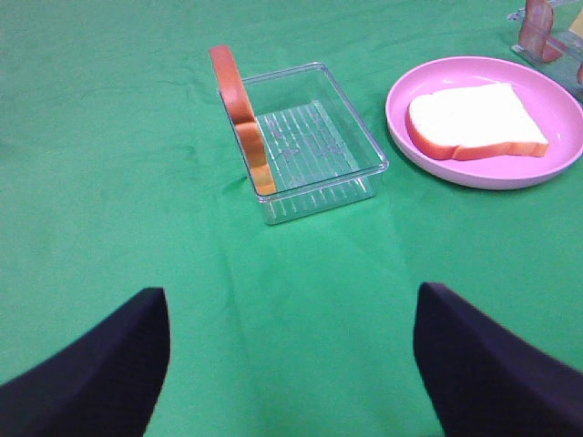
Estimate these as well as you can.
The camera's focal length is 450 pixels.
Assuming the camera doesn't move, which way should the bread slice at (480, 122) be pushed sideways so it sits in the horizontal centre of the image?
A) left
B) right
A) left
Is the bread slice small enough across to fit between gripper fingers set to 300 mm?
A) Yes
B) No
A) Yes
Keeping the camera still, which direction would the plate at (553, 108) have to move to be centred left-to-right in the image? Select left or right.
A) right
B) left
B) left
